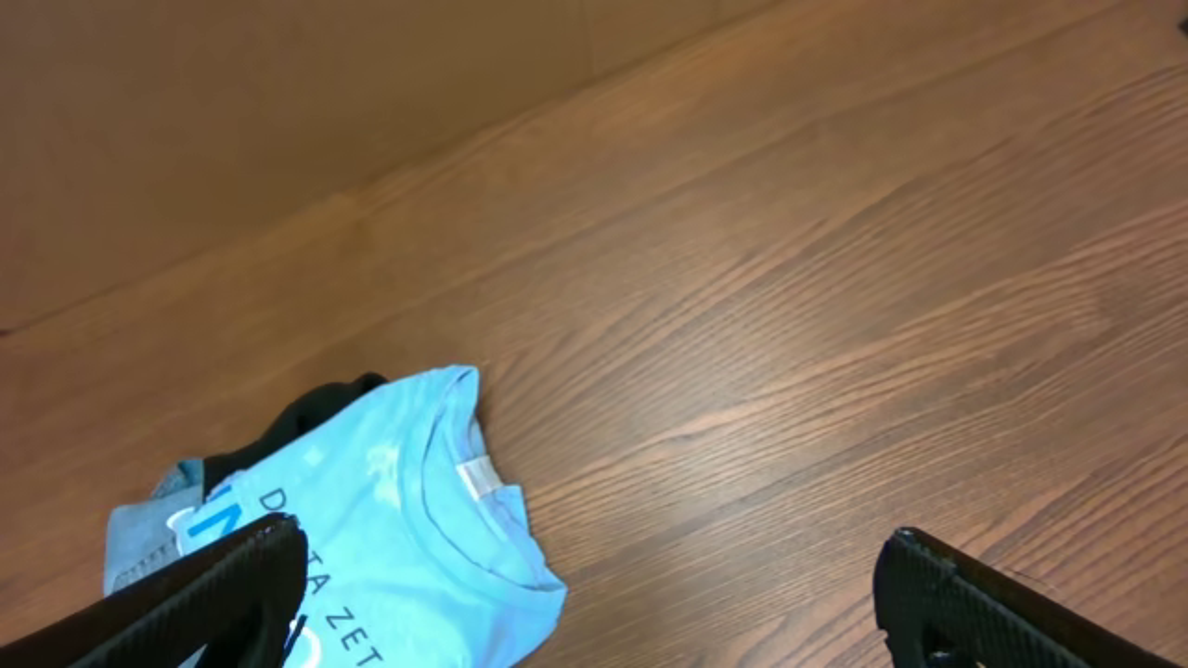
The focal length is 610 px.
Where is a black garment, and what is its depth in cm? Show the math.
Position in the image: (320, 405)
Endpoints: (202, 478), (369, 373)
Span in the image = sqrt((369 - 202)**2 + (478 - 373)**2) = 197 px
True span ~ 15.4 cm
Distance from the camera = focal length * true span / span in the image = 610 * 15.4 / 197 = 47.7 cm
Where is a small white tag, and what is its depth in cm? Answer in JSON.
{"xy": [476, 470], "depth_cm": 45.2}
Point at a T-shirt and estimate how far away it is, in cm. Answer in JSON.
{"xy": [435, 592], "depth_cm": 40.0}
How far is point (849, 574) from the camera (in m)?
0.46
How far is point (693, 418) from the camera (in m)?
0.51
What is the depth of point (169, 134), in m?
0.49
